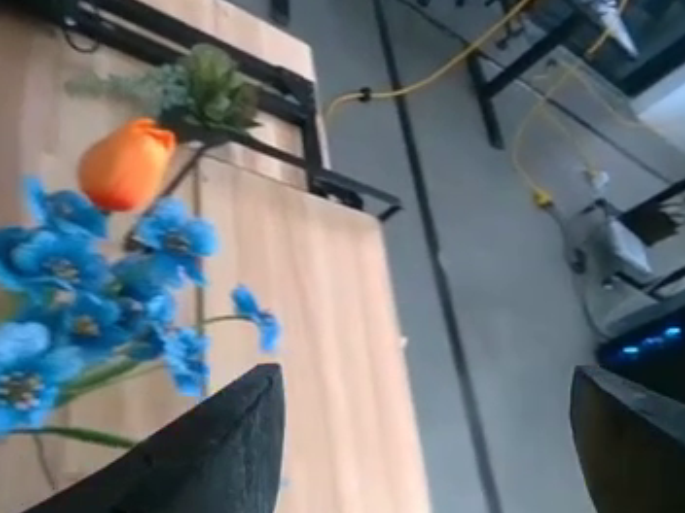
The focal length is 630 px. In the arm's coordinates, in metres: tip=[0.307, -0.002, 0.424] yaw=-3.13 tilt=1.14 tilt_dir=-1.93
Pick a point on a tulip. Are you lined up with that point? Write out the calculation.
Tulip: pixel (125, 160)
Spot straight below the gripper: below the image
Gap right in the image: about -0.042 m
Gap up in the image: about 0.151 m
Image right, in the arm's axes = (cos(yaw), sin(yaw)) = (cos(-3.13), sin(-3.13)) = (-1.000, -0.012)
Image up, in the arm's axes = (-sin(yaw), cos(yaw)) = (0.012, -1.000)
Move = gap right * image right + gap up * image up = -0.042 * (-1.000, -0.012) + 0.151 * (0.012, -1.000) = (0.044, -0.150) m
Goal = tip + move = (0.307, -0.002) + (0.044, -0.150) = (0.351, -0.152) m
Distance to move = sqrt(0.044^2 + (-0.150)^2) = 0.156 m
Lined up (within 0.02 m)? 0.156 >= 0.02, so no
